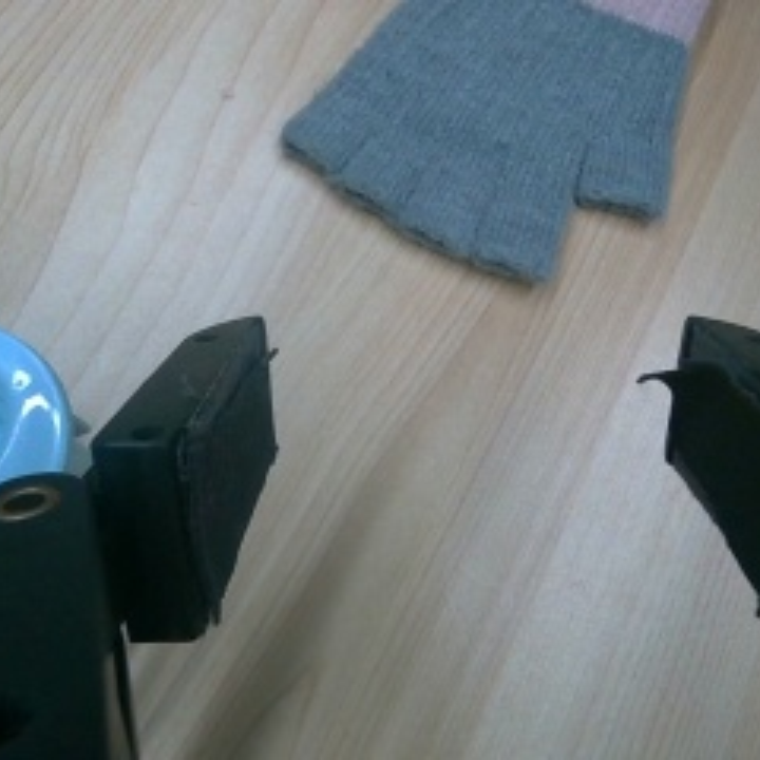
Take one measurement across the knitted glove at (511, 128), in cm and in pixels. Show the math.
Real span ≈ 11.1 cm
Endpoints: (343, 70), (666, 182)
Span in the image = √((666 − 343)² + (182 − 70)²) = 342 px
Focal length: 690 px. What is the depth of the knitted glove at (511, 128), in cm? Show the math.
Depth = focal length × real span ÷ span in the image = 690 × 11.1 ÷ 342 = 22.4 cm
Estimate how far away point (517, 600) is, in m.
0.18
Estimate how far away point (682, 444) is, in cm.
10.5
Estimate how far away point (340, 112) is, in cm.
21.7
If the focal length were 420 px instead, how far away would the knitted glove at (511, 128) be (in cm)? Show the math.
Depth = focal length × real span ÷ span in the image = 420 × 11.1 ÷ 342 = 13.6 cm
